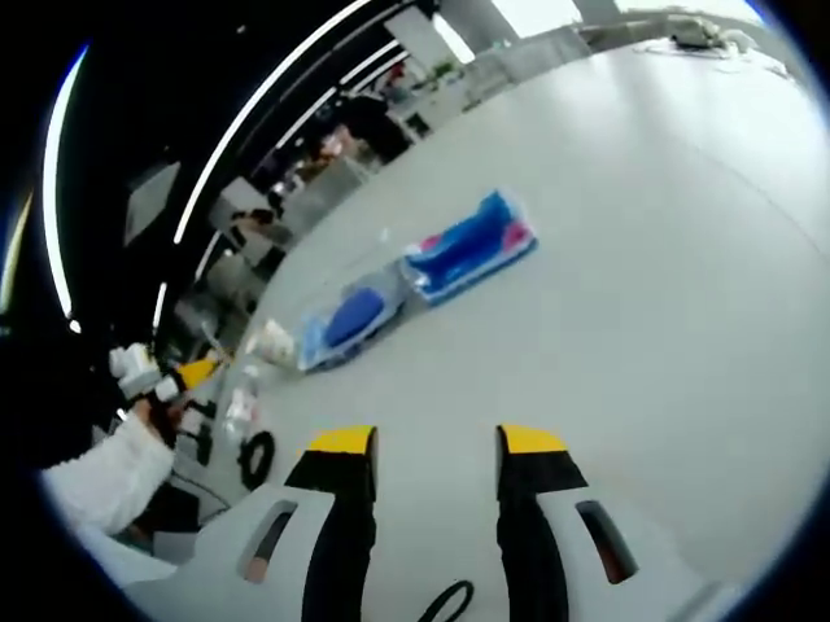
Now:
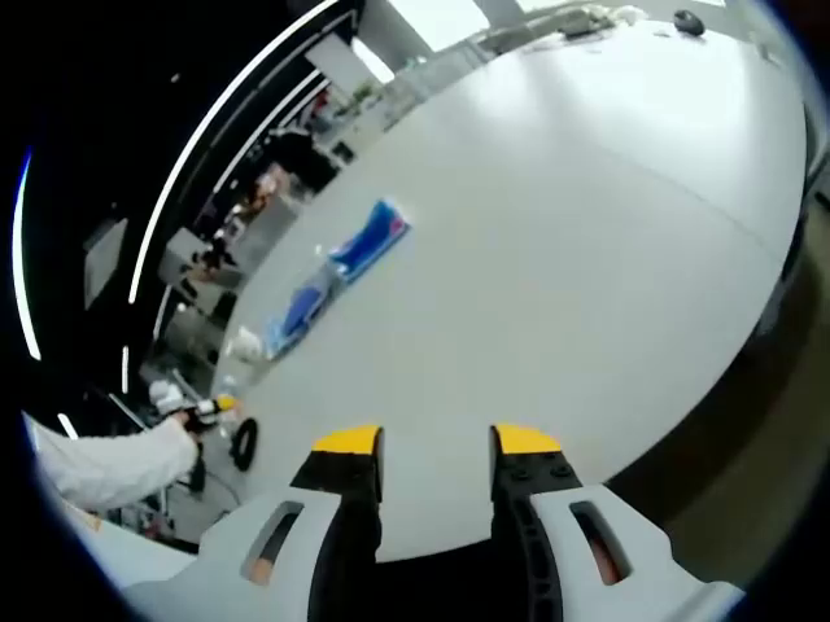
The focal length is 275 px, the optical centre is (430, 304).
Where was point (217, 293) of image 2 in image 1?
[265, 246]
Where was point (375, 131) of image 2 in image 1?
[454, 108]
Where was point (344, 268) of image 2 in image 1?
[425, 281]
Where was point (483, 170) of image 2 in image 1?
[645, 189]
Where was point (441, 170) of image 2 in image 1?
[575, 168]
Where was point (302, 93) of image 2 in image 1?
[379, 62]
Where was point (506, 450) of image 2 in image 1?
on the gripper
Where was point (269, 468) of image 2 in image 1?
hidden
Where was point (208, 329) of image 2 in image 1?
[251, 279]
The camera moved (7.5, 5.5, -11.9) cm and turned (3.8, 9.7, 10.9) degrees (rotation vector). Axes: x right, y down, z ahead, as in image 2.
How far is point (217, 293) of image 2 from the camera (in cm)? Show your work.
In image 1: (265, 246)
Lens distortion: too large to triangulate
Depth ~ 270.5 cm
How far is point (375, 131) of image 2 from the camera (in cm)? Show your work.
In image 1: (454, 108)
Lens distortion: too large to triangulate
Depth ~ 266.9 cm
